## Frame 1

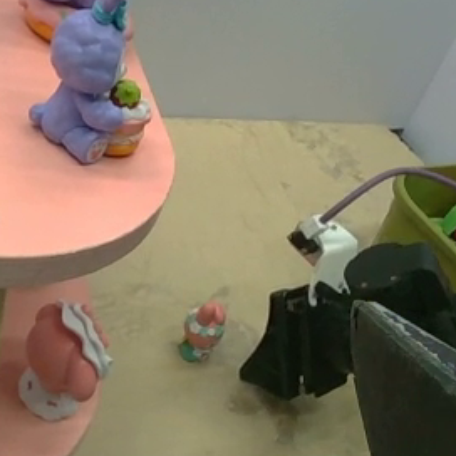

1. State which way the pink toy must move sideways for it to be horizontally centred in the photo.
Right.
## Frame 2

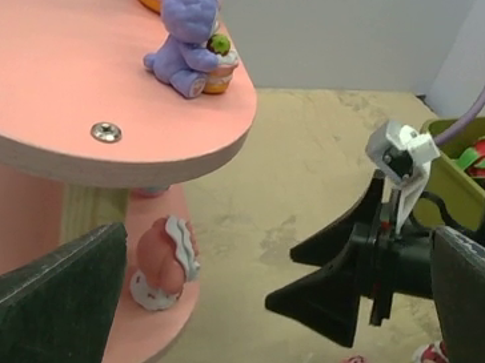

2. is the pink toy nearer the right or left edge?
Left.
